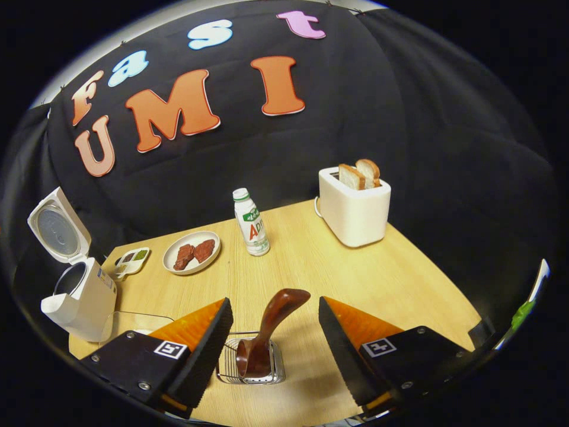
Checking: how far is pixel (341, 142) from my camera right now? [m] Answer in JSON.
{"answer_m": 0.70}

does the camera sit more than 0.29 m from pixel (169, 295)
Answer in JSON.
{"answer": true}

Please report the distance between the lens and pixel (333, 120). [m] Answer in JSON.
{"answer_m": 0.64}

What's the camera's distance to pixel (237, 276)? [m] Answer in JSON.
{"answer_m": 0.43}

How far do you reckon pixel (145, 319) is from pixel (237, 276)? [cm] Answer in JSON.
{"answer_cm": 28}

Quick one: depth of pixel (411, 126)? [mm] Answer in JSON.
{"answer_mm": 634}

